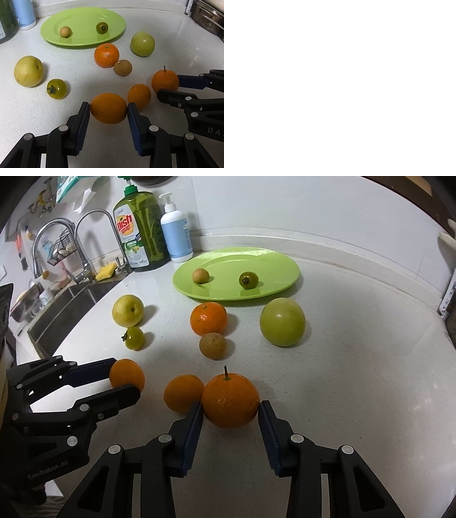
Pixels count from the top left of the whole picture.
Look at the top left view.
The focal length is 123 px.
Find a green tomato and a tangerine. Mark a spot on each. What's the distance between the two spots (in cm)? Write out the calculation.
Green tomato: pixel (56, 88), depth ≈ 15.0 cm
Tangerine: pixel (106, 55), depth ≈ 19.1 cm
Difference in the image plane ≈ 8.1 cm
Depth difference = 19.1 - 15.0 = 4.1 cm
Distance = √(difference in the image plane² + depth difference²) = √(8.1² + 4.1²) = 9.1 cm
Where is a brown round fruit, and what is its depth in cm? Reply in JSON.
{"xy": [122, 67], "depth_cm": 18.7}
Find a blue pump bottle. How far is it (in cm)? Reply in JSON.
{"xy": [23, 5], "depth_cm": 23.6}
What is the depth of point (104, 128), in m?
0.14
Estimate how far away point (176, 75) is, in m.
0.15
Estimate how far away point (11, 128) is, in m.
0.12
